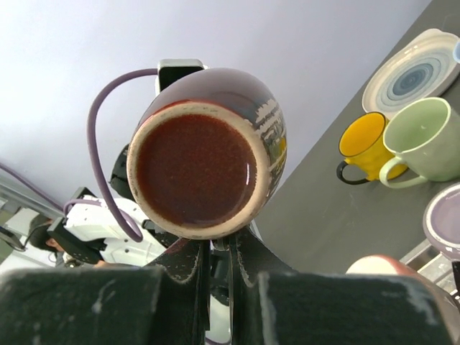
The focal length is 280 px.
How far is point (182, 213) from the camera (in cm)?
9.4
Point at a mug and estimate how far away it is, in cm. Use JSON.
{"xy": [206, 152], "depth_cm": 8.8}
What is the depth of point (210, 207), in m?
0.093
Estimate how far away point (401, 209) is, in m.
0.421
